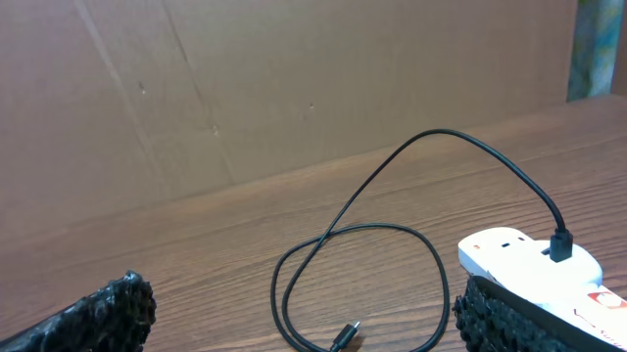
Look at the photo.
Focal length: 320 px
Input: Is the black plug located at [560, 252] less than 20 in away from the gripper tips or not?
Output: yes
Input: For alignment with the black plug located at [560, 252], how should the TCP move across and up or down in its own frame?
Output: right by 7.2 in; down by 3.0 in
